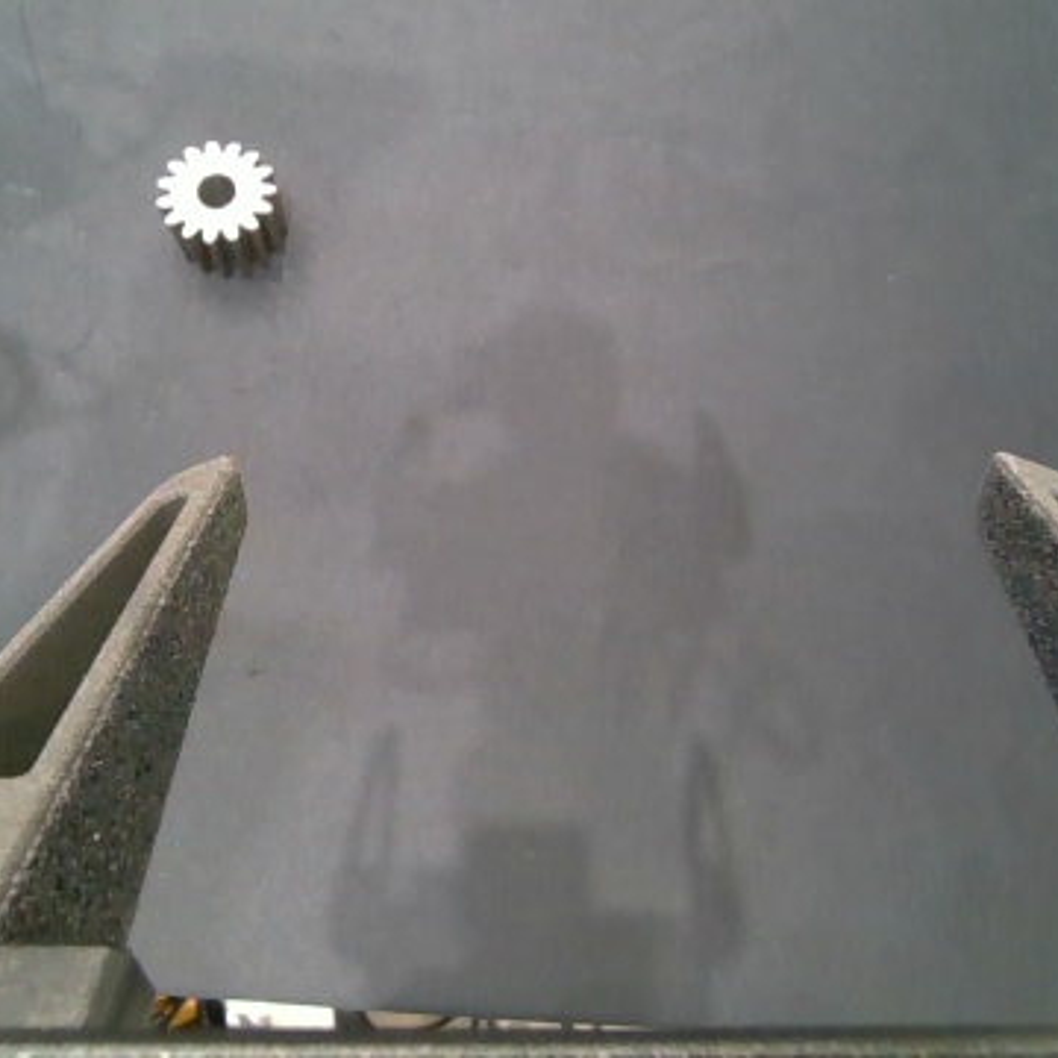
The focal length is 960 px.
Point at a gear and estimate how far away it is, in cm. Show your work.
Position in the image: (221, 201)
Opposite edges: (195, 148), (254, 266)
Size in the image = √((254 - 195)² + (266 - 148)²) = 132 px
True size ≈ 4.6 cm
Depth = focal length · true size / size in the image = 960 · 4.6 / 132 = 33.5 cm
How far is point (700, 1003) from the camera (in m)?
0.311
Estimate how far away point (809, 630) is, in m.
0.344
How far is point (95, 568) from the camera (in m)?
0.100
